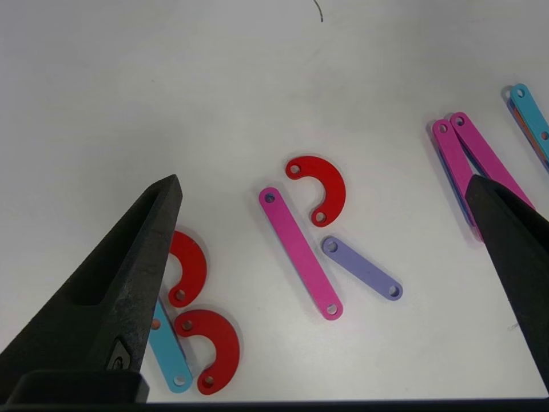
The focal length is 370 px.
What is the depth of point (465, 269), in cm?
35.8
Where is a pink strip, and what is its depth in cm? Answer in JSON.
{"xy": [271, 202], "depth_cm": 33.4}
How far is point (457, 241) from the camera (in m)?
0.361
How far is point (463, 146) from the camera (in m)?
0.370
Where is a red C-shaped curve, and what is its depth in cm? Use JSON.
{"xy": [305, 166], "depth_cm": 34.9}
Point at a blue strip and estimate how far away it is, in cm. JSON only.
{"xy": [544, 136], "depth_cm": 38.1}
